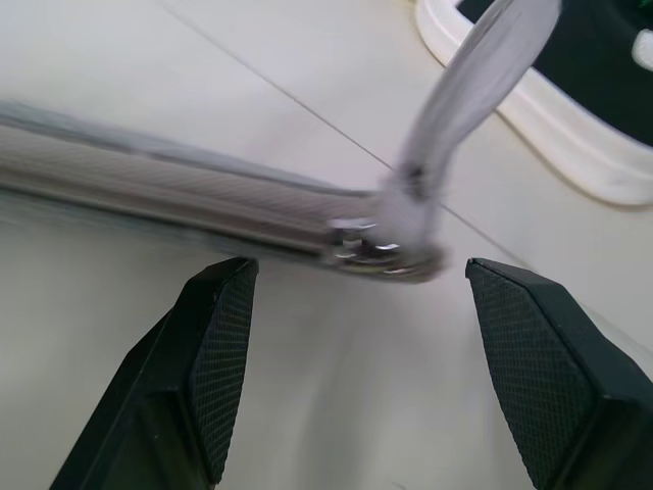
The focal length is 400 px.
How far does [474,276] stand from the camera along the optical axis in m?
0.095

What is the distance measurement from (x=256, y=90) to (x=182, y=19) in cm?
9.0

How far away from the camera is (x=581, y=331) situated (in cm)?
6.4

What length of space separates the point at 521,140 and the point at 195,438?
28.2cm

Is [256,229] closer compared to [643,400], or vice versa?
[643,400]

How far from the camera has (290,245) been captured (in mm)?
83

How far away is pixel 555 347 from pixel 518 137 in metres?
0.250

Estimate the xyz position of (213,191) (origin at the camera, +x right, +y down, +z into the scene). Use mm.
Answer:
(-22, -11, 83)

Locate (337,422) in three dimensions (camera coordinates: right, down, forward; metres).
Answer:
(0.005, 0.060, 0.135)

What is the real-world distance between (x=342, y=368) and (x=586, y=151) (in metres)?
0.216

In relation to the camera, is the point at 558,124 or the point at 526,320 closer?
the point at 526,320

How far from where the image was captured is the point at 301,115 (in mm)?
241

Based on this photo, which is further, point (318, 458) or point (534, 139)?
point (534, 139)

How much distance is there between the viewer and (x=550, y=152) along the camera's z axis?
252mm

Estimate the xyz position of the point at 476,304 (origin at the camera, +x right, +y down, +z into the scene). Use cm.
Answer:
(3.7, 1.4, 9.4)

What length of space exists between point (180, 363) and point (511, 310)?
0.061 meters

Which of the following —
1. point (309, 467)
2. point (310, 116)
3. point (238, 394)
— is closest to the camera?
point (238, 394)

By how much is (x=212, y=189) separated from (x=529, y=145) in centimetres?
25.2

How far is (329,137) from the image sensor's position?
0.233 m

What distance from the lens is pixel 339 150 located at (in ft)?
0.743

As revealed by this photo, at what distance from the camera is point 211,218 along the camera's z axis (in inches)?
3.25

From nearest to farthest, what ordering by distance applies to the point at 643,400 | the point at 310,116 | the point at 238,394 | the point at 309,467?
the point at 643,400 → the point at 238,394 → the point at 309,467 → the point at 310,116

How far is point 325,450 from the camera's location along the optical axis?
130mm
